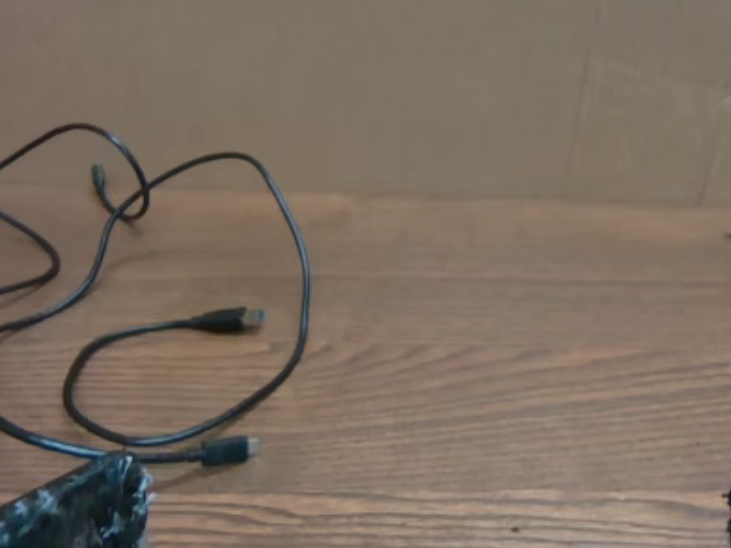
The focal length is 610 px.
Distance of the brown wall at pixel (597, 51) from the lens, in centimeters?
54.1 centimeters
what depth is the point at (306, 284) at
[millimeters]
453 millimeters
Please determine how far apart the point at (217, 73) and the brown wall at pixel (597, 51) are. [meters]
0.355 meters
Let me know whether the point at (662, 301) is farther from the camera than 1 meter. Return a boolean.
false
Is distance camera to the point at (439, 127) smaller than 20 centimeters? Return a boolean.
false
